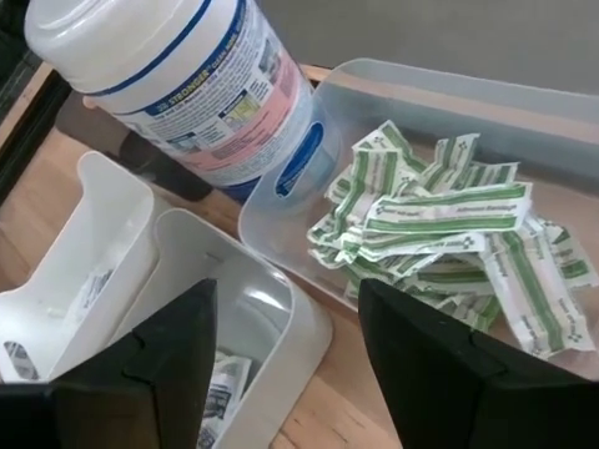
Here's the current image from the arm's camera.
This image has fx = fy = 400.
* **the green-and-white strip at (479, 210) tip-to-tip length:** 3 in
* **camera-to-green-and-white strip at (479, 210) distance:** 8 in
